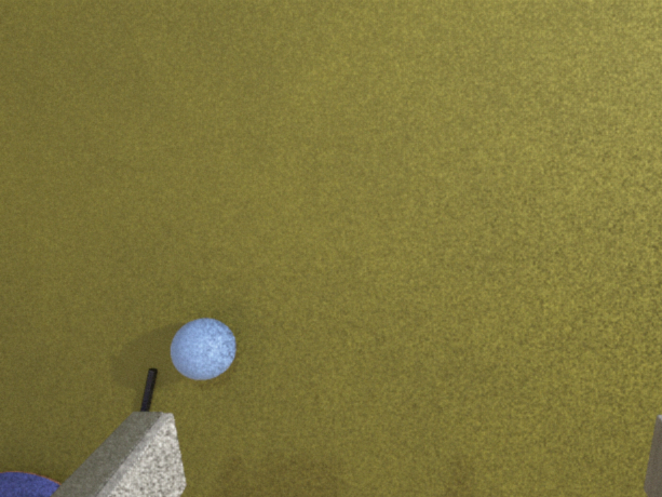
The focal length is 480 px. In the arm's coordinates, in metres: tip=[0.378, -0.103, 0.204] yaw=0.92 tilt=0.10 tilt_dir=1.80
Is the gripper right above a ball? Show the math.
Ball: pixel (203, 349)
Spot straight below the gripper: (393, 282)
Gap right in the picture ≈ -0.077 m
Gap up in the picture ≈ -0.020 m
Picture right, in the arm's axes = (cos(yaw), sin(yaw)) = (cos(0.92), sin(0.92)) = (0.606, 0.796)
Picture up, in the arm's axes = (-sin(yaw), cos(yaw)) = (-0.796, 0.606)
Move = gap right * picture right + gap up * picture up = -0.077 * (0.606, 0.796) + (-0.020) * (-0.796, 0.606) = (-0.031, -0.073) m
Target = tip + move = (0.378, -0.103) + (-0.031, -0.073) = (0.347, -0.176) m
Length of the move = sqrt((-0.031)^2 + (-0.073)^2) = 0.079 m
Lined up (within 0.02 m)? 0.079 >= 0.02, so no
